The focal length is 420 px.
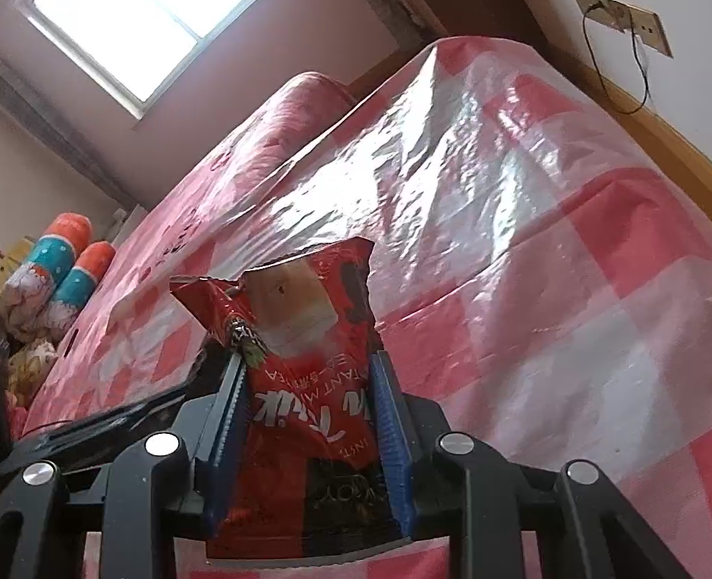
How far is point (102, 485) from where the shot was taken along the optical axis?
68 millimetres

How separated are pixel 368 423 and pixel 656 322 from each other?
0.098m

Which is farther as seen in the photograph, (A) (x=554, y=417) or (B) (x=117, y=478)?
(A) (x=554, y=417)

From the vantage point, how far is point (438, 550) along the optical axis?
12.0cm

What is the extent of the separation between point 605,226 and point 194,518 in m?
0.164

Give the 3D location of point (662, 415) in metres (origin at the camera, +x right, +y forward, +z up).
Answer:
(0.091, 0.097, -0.039)

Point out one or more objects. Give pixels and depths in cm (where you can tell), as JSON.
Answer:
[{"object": "red milk tea packet", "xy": [305, 351], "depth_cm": 12.0}, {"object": "pink bed", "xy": [203, 188]}]

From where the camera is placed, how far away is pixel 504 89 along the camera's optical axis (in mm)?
235

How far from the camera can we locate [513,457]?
0.408 feet

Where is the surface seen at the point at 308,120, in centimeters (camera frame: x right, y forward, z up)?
(-13.4, 116.1, 49.1)

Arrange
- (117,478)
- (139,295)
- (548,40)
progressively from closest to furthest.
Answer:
(117,478) < (139,295) < (548,40)

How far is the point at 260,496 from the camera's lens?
0.098 m

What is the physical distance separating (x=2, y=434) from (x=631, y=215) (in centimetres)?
28.5

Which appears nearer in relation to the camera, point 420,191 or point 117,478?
point 117,478

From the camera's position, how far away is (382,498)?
0.324ft

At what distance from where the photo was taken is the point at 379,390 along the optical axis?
0.104 metres

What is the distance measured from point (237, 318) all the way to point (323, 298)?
0.027 meters

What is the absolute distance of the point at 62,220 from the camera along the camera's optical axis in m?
1.885
